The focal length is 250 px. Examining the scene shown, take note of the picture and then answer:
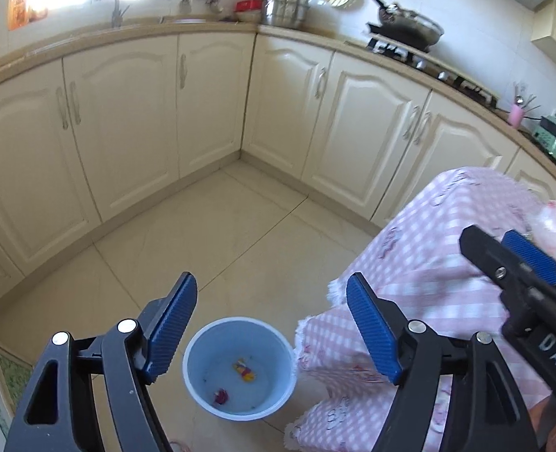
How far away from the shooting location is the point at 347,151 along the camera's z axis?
3.406 ft

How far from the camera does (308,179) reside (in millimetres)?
1255

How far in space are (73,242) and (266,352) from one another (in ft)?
2.742

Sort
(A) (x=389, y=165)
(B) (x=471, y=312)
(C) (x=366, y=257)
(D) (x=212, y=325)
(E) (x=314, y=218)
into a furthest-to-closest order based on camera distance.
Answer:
(E) (x=314, y=218) > (A) (x=389, y=165) > (D) (x=212, y=325) > (C) (x=366, y=257) > (B) (x=471, y=312)

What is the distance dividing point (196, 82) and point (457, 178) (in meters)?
0.967

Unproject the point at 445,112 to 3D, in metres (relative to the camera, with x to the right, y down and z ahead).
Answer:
(0.608, -0.394, 0.694)

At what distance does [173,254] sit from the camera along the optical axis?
93.6cm

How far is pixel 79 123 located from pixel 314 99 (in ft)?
3.022

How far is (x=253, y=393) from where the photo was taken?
0.619 meters

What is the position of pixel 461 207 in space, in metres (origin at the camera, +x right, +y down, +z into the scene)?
(0.205, -0.017, 0.227)

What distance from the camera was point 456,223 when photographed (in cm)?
21.5

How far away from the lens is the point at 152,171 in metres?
0.960

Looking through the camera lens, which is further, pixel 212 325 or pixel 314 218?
pixel 314 218

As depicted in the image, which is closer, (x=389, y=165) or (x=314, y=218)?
(x=389, y=165)

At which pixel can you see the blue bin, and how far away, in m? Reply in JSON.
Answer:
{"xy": [239, 369], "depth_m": 0.666}

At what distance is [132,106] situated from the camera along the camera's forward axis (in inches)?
27.53

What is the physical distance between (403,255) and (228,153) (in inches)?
46.94

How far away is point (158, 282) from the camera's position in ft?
2.751
